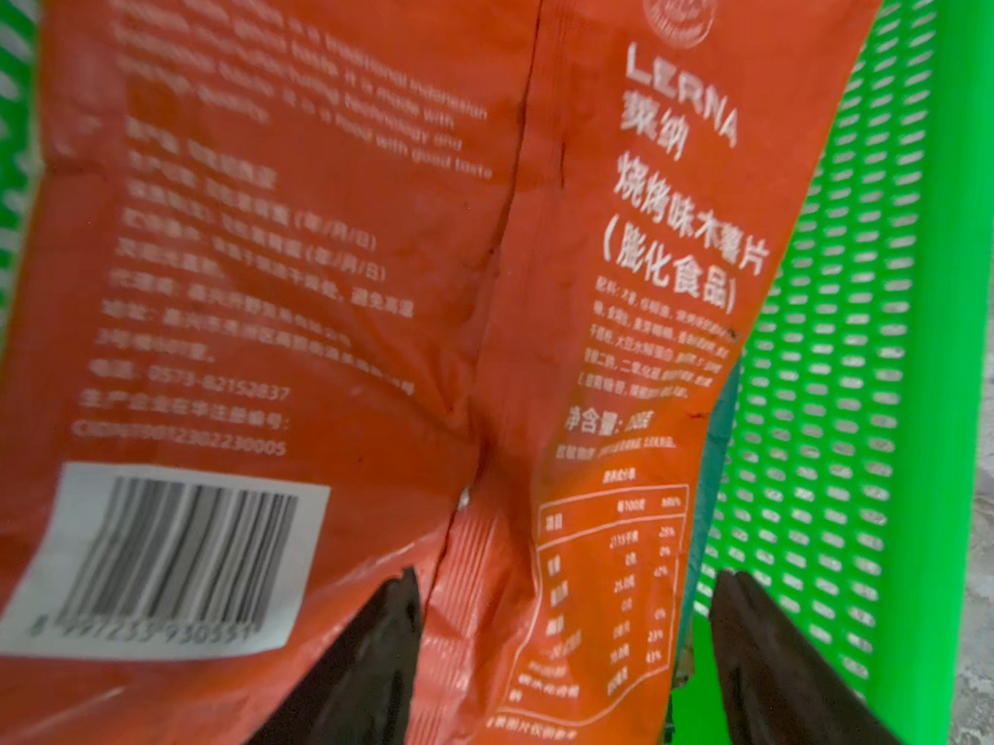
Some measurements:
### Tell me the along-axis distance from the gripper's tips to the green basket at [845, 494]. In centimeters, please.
5.6 cm

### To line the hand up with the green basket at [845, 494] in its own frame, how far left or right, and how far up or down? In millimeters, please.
right: 89 mm, down: 36 mm

